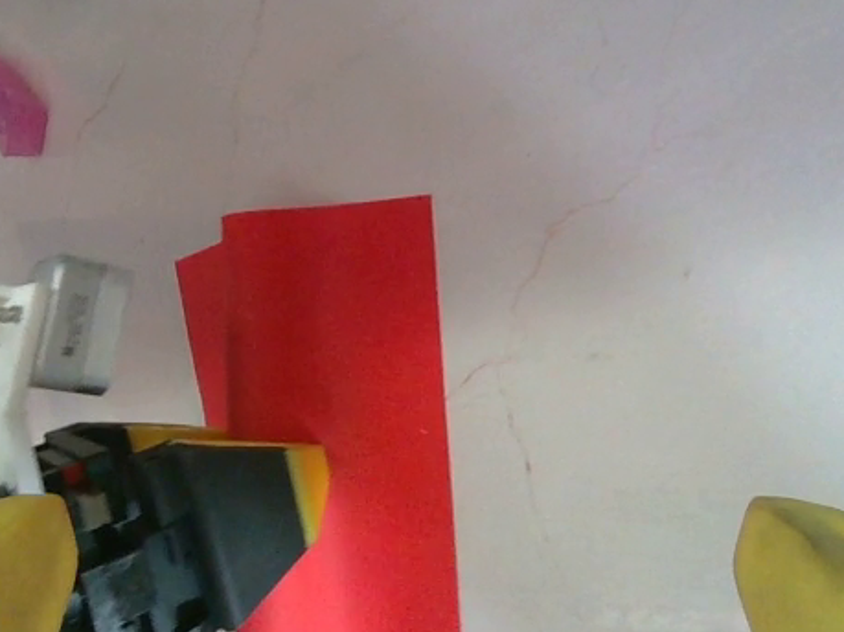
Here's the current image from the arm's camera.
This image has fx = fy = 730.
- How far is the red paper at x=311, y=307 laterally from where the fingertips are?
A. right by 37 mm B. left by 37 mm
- B
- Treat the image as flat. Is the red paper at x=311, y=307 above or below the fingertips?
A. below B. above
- B
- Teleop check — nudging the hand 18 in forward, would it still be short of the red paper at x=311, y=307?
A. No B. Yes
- A
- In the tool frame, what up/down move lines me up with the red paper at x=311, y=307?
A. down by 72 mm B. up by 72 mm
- A
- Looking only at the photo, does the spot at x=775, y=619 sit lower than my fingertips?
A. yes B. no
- A
